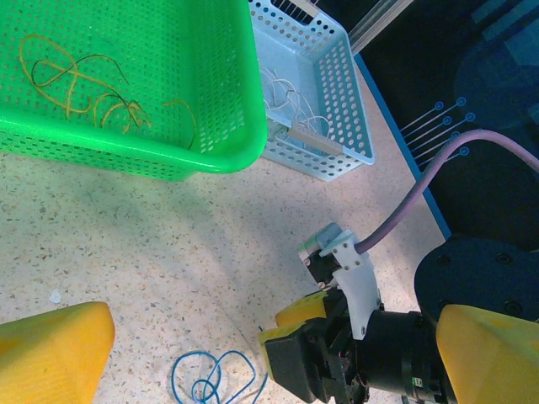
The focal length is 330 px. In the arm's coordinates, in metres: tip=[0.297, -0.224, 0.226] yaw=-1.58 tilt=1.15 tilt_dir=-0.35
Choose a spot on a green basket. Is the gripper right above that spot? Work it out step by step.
Green basket: pixel (221, 101)
Where the gripper would land: (103, 371)
Error right in the image: about 0.040 m
Error up in the image: about 0.260 m
Image right, in the arm's axes = (cos(yaw), sin(yaw)) = (cos(-1.58), sin(-1.58)) = (-0.009, -1.000)
Image up, in the arm's axes = (-sin(yaw), cos(yaw)) = (1.000, -0.009)
Move = error right * image right + error up * image up = 0.040 * (-0.009, -1.000) + 0.260 * (1.000, -0.009) = (0.260, -0.042) m
New position = tip + move = (0.297, -0.224) + (0.260, -0.042) = (0.557, -0.266) m
Distance to move = sqrt(0.260^2 + (-0.042)^2) = 0.263 m
Lined up (within 0.02 m)? 0.263 >= 0.02, so no
